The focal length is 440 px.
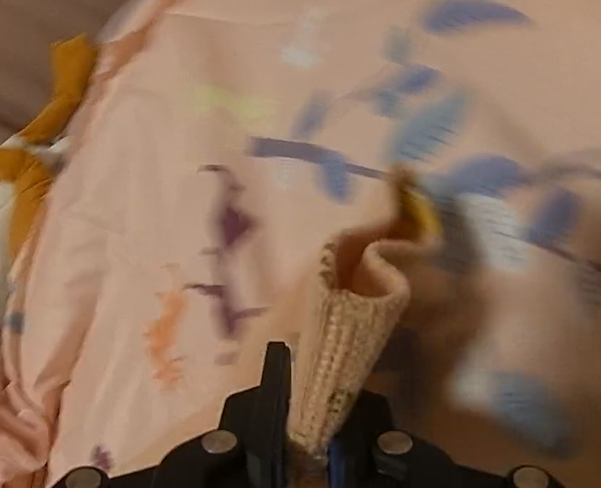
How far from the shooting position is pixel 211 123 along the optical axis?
330 millimetres

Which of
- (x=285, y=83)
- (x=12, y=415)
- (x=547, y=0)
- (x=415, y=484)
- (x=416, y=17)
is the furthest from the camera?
(x=12, y=415)

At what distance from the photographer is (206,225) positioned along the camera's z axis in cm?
29.4

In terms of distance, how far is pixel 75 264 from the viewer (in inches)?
16.21

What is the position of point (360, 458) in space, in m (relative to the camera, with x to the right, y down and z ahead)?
(0.011, 0.040, 0.076)

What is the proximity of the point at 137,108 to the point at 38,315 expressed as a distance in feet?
0.84

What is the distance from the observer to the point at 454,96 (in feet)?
0.56

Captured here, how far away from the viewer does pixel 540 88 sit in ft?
0.46

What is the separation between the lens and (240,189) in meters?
0.27

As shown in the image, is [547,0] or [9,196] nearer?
[547,0]

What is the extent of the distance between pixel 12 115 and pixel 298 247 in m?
1.11

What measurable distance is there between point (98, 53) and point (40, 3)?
0.996 ft

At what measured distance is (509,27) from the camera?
6.23 inches

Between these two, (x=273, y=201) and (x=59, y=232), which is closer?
(x=273, y=201)

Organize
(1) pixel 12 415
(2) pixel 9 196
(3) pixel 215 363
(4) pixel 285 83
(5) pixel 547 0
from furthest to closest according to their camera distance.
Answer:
(2) pixel 9 196, (1) pixel 12 415, (4) pixel 285 83, (3) pixel 215 363, (5) pixel 547 0

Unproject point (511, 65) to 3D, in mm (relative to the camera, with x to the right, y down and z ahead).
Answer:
(84, -72, 152)

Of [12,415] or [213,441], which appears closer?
[213,441]

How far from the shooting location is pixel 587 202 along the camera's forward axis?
0.371ft

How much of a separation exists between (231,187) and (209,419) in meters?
0.15

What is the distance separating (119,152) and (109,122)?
0.06 metres

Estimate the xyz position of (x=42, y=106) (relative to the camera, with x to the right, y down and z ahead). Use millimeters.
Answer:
(-686, -363, 988)

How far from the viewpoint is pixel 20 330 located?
446mm

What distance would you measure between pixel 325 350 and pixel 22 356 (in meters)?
0.50
